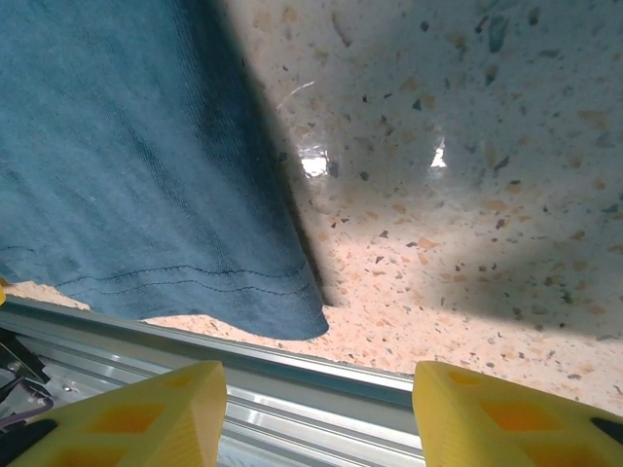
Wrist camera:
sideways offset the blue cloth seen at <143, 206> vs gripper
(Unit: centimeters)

Left: 5.5 centimeters

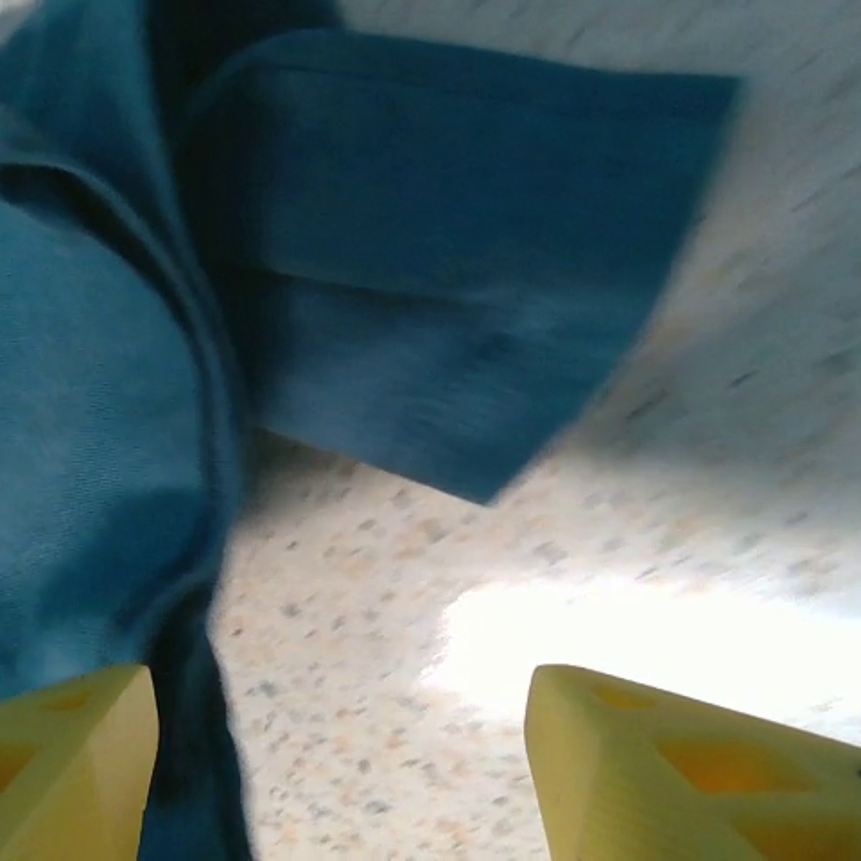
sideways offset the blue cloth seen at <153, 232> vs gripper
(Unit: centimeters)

Left: 2.9 centimeters

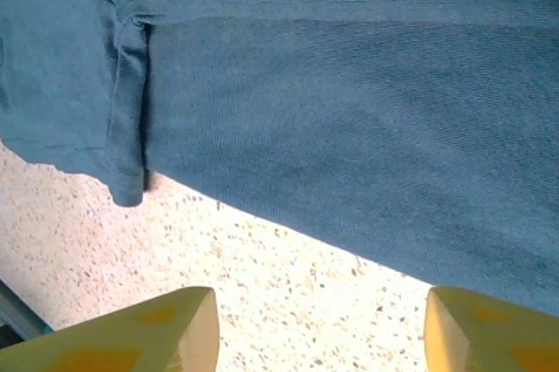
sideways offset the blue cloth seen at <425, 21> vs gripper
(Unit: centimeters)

Right: 2.9 centimeters

